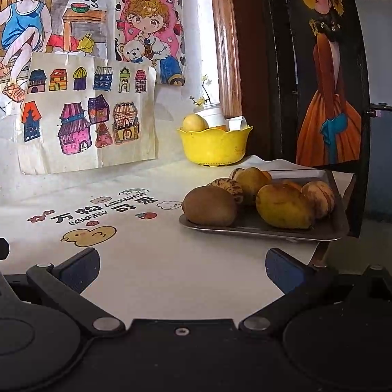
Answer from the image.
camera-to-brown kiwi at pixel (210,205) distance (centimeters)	29
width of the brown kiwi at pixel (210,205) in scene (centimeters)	7
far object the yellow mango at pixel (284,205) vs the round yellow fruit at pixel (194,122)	round yellow fruit
